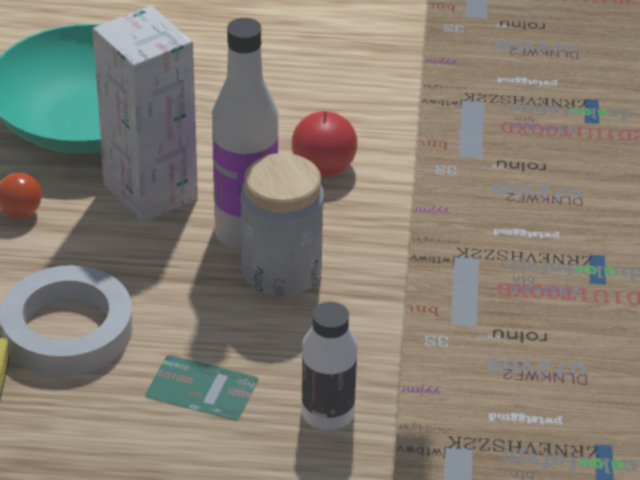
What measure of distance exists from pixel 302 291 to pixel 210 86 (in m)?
0.328

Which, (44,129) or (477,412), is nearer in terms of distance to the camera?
(44,129)

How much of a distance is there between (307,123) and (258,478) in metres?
0.407

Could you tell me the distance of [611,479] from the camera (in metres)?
2.580

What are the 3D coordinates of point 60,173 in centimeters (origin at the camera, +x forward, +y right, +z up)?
(188.0, -25.2, 6.5)

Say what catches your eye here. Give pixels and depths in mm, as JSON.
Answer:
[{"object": "bottle", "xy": [240, 126], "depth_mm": 1708}, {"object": "box", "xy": [146, 112], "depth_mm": 1747}]

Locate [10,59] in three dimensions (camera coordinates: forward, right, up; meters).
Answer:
(1.949, -0.312, 0.182)

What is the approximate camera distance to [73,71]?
198.3 cm

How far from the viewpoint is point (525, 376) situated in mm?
2721

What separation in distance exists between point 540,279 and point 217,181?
1.190m

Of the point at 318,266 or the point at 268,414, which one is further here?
the point at 318,266

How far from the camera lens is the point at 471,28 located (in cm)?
334.9

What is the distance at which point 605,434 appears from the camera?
8.664 feet

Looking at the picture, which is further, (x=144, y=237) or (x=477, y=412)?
(x=477, y=412)

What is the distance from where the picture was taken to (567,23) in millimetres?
3366

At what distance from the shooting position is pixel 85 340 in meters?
1.674

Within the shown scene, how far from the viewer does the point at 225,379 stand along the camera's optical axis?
5.494 feet

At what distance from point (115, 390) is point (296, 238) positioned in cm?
20.7
